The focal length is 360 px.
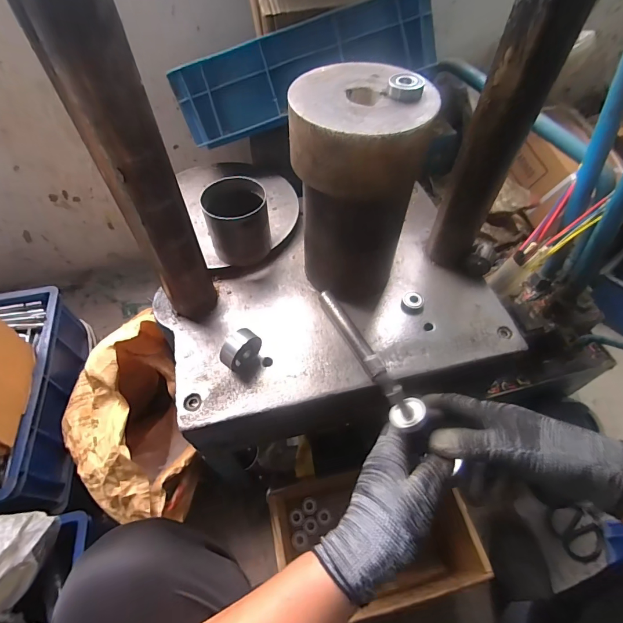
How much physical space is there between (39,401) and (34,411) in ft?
0.067

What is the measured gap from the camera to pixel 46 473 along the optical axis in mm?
602

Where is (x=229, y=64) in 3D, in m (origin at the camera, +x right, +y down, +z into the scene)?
(-0.128, -0.386, 0.562)

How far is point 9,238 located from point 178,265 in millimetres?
874

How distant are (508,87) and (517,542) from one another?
78.4 cm

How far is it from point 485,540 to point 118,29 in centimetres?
93.6

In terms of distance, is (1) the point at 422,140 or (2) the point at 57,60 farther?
(1) the point at 422,140

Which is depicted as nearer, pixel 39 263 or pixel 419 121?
pixel 419 121

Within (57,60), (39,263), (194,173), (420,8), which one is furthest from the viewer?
(39,263)

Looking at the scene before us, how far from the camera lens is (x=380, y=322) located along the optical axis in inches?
19.81

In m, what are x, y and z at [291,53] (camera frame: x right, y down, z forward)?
(-0.031, -0.405, 0.563)

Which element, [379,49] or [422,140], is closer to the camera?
[422,140]

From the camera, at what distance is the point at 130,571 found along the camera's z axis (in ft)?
1.060

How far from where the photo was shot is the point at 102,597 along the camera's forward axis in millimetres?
311

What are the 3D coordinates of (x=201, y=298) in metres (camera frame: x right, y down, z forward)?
(-0.150, -0.018, 0.489)

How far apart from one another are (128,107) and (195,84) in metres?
0.337

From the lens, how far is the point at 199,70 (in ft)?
1.823

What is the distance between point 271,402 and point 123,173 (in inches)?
11.28

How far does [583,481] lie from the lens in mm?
280

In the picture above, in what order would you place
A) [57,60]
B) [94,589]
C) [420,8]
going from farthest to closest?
[420,8], [94,589], [57,60]

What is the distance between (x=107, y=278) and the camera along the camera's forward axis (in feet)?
3.651

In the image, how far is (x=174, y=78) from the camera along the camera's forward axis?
56.9 centimetres

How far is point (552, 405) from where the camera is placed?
71.8 centimetres
